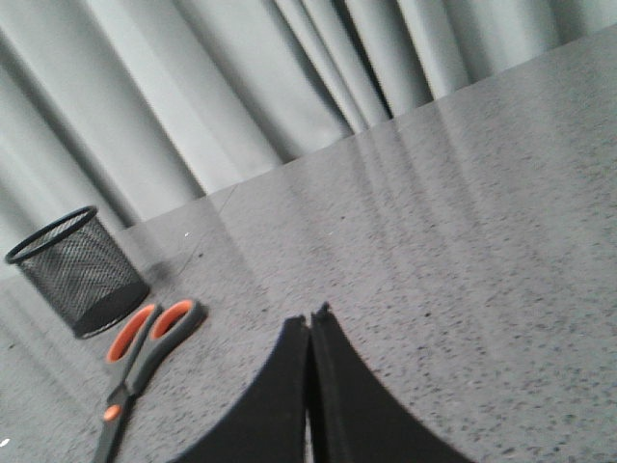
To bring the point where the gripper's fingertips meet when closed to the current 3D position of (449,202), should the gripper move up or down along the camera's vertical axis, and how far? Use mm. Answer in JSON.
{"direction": "up", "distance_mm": 46}

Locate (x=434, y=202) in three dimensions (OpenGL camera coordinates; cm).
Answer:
(9.5, 1.5, -36.9)

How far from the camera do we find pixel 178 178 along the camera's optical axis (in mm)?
736

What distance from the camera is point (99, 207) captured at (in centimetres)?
76.0

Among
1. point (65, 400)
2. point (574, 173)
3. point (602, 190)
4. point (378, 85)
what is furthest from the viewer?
point (378, 85)

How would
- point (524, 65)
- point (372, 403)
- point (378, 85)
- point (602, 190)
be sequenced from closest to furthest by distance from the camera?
1. point (372, 403)
2. point (602, 190)
3. point (524, 65)
4. point (378, 85)

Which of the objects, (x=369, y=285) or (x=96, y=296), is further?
(x=96, y=296)

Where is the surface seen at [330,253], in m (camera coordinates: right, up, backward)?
(0.014, -0.025, -0.373)

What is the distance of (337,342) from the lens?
0.313 ft

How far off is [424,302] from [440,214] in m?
0.10

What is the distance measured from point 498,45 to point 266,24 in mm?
305

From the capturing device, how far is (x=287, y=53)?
2.134 ft

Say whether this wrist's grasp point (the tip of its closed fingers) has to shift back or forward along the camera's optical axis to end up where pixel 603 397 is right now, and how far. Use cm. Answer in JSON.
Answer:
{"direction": "forward", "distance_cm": 5.8}

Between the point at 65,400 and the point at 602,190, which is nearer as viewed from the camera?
the point at 602,190

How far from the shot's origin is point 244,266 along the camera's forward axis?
42.8 cm

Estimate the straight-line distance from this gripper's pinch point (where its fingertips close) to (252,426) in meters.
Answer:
0.05

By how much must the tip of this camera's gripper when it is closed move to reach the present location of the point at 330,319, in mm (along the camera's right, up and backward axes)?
(3, 9, 8)

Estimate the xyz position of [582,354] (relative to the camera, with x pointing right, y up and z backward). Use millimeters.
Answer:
(110, -54, -194)

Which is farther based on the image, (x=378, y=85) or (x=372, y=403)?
(x=378, y=85)

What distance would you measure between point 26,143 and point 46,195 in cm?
8.4

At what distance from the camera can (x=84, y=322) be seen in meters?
0.44

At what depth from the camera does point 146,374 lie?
328 millimetres

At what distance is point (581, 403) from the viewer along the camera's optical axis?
17.7cm

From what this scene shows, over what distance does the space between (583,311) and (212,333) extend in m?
0.24

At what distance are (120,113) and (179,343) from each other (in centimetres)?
46.0

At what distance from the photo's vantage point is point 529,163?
0.35 metres

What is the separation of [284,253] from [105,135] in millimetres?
428
